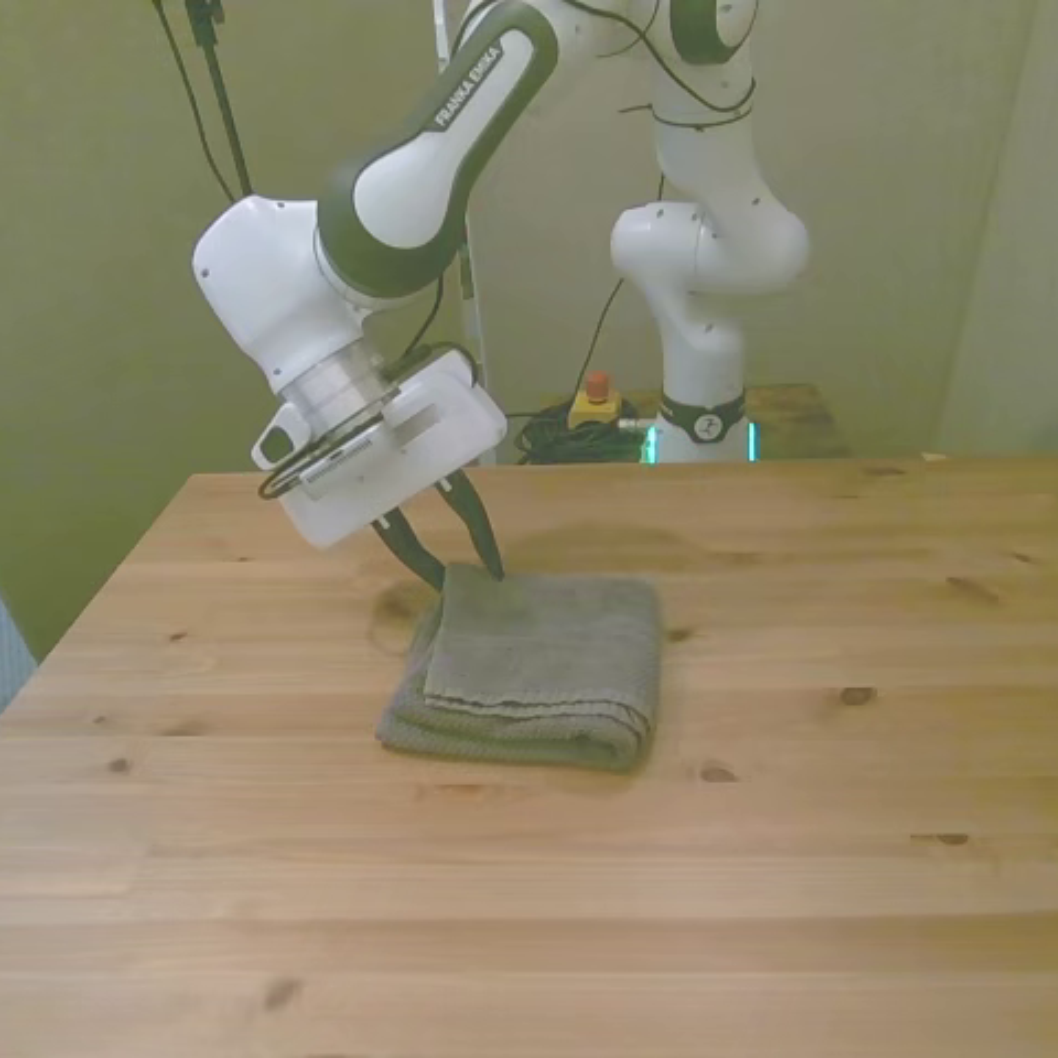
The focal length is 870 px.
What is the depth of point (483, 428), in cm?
67.8
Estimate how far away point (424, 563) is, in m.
0.740
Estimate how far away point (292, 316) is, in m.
0.644
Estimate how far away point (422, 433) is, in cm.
68.6
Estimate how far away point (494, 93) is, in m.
0.629
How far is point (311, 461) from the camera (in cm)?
69.7
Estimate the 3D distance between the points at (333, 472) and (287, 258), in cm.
16.9
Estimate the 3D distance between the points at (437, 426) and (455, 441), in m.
0.018
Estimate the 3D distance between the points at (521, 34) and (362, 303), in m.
0.230
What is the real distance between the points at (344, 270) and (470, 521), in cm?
22.1
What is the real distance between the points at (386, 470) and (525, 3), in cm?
36.8
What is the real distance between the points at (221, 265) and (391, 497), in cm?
21.2
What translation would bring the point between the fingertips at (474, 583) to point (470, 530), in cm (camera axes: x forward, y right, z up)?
-3.1, 0.0, 4.6
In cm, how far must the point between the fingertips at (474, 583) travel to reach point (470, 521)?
6.3
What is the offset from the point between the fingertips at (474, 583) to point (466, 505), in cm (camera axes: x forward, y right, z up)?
-3.9, -0.3, 6.6
